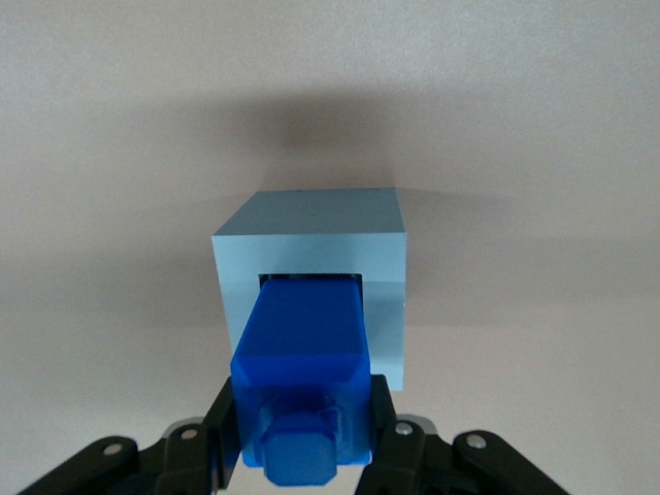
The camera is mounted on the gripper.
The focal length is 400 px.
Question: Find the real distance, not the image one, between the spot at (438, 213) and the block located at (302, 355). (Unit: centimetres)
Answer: Roughly 15.2 cm.

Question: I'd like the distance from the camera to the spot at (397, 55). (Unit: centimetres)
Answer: Roughly 21.7 cm.

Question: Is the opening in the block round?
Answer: No, the opening has straight edges and looks square.

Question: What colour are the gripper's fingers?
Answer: The gripper's fingers are black.

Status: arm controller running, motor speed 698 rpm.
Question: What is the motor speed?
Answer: The motor speed is 698 rpm.

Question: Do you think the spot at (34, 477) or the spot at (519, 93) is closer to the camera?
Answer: The spot at (519, 93).

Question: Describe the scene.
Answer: A black gripper holds a dark blue block-like piece at a square opening in a light blue block. The light blue block sits on a plain, pale surface with soft shadows around it.

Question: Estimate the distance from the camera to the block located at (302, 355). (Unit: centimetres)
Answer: Roughly 13.2 cm.

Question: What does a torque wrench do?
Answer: A torque wrench tightens a fastener to a chosen torque.

